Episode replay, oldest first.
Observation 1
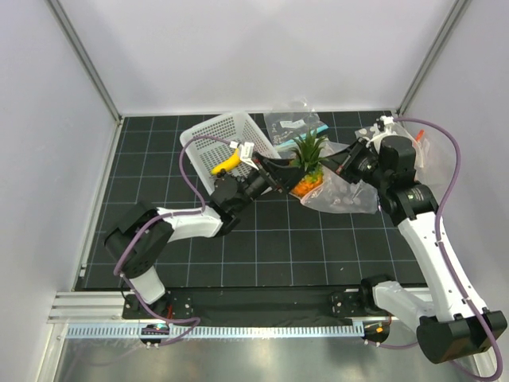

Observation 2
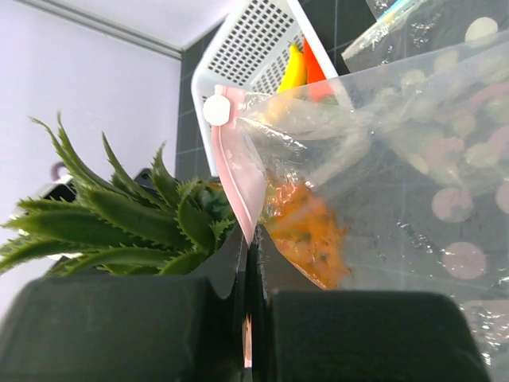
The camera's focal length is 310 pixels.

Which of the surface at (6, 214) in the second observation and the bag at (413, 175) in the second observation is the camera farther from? the surface at (6, 214) in the second observation
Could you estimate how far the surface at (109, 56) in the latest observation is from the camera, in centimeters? 81.8 centimetres
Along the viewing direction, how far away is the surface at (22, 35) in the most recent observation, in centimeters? 70.1 centimetres
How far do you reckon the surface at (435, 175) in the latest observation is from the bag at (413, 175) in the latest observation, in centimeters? 2.1 centimetres
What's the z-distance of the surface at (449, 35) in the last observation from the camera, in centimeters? 34.5 centimetres
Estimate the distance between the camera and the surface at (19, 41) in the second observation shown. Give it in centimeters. 69.9 centimetres
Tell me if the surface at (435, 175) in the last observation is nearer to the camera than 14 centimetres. no
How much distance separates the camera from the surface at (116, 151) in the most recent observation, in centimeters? 83.2 centimetres
